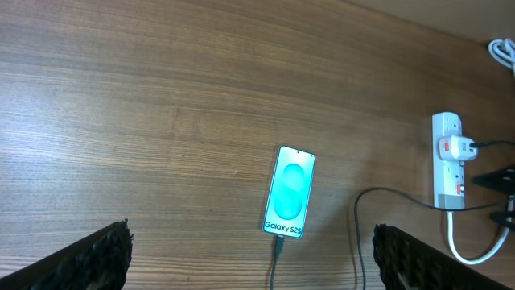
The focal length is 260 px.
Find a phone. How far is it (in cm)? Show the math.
Pixel: (292, 177)
Edges: (281, 235), (297, 149)
Size in the image = √((297 − 281)² + (235 − 149)²) = 87 px
Actual size ≈ 14.5 cm
Distance = focal length × actual size ÷ size in the image = 260 × 14.5 ÷ 87 = 43.3 cm
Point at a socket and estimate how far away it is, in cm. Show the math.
Pixel: (447, 169)
Edges: (447, 112), (449, 208)
Size in the image = √((449 − 447)² + (208 − 112)²) = 96 px
Actual size ≈ 20.2 cm
Distance = focal length × actual size ÷ size in the image = 260 × 20.2 ÷ 96 = 54.7 cm
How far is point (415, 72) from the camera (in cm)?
57.7
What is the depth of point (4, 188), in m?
0.333
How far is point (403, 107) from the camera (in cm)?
55.2
